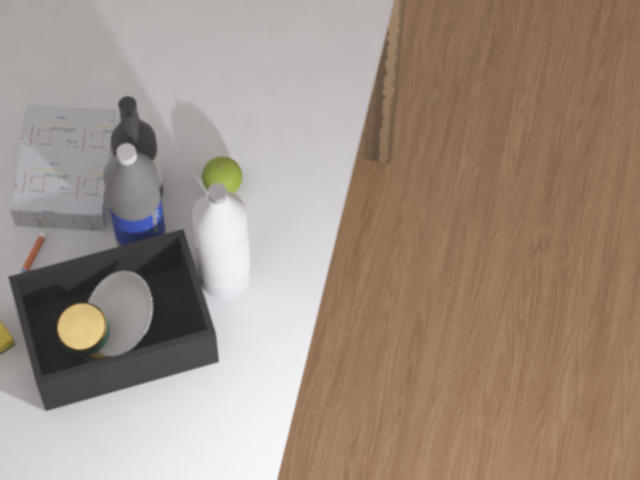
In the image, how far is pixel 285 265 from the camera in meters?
3.221

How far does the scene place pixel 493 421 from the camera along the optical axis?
3.903m

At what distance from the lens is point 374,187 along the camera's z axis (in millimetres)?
4146

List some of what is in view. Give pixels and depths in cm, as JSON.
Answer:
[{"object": "marker", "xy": [34, 252], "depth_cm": 321.5}, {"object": "bowl", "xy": [123, 310], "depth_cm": 311.5}]

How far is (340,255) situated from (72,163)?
97.4 centimetres

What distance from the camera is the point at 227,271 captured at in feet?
10.156

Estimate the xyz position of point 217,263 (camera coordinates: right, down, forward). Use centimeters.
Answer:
(-16.8, 3.9, 306.7)

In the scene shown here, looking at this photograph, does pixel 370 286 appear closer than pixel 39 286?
No

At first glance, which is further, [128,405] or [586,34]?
[586,34]

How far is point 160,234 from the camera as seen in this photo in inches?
125.10

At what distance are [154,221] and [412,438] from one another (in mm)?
1003

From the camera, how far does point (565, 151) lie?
4.191 m

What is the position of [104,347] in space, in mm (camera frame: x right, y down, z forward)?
(-357, 178, 3096)

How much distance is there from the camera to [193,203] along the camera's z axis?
327.3 cm

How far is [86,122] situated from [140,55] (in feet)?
0.671

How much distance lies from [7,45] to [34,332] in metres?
0.580

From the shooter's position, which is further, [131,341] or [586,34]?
[586,34]

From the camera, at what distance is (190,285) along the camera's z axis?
3.157 meters
